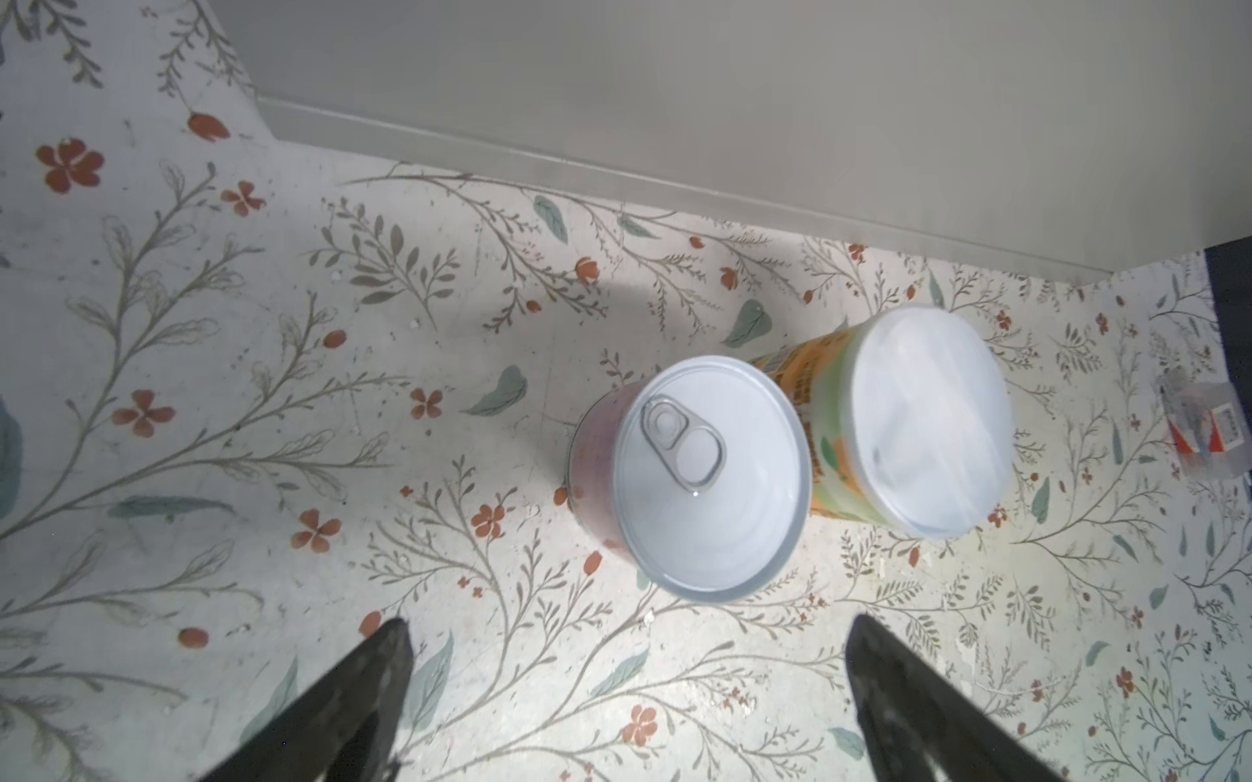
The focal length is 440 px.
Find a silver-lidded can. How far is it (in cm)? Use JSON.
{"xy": [688, 451], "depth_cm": 14.3}
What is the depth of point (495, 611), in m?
0.17
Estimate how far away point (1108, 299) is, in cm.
36.5
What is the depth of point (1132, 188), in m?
0.22
